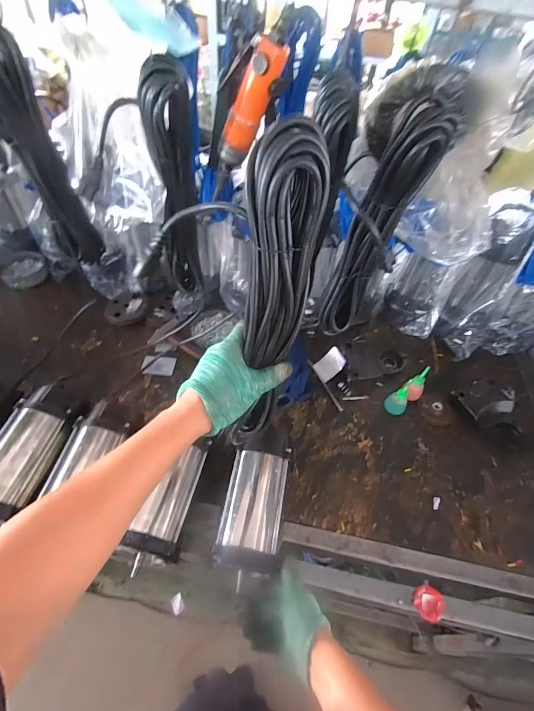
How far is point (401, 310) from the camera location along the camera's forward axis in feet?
3.439

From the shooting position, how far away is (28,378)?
847 mm

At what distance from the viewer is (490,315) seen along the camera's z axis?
970mm

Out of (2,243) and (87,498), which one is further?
(2,243)

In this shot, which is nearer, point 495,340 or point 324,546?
point 324,546

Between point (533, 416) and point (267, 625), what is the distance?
0.835m

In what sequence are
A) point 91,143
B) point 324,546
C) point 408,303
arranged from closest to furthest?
point 91,143, point 324,546, point 408,303

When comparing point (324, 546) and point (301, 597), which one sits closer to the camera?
point (301, 597)

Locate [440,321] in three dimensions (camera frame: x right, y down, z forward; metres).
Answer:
(0.542, -0.106, 1.085)

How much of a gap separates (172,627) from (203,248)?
1354 millimetres

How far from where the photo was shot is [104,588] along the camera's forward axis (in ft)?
4.200

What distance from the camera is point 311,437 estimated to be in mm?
817

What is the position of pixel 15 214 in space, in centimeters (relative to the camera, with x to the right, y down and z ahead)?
(-76.1, -42.8, 105.0)

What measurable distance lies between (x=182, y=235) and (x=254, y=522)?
1.673 ft

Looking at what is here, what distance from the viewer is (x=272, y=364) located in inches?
16.39

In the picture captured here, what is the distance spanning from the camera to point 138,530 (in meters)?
0.569

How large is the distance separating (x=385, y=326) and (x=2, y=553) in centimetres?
104.7

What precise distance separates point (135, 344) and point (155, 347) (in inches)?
2.27

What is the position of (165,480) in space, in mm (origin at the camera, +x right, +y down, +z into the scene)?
(-188, 232, 640)

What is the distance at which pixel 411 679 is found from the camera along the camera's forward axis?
119.9 cm

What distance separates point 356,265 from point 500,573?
661 mm

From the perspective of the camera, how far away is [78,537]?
306mm

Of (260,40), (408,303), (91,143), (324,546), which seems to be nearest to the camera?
(260,40)
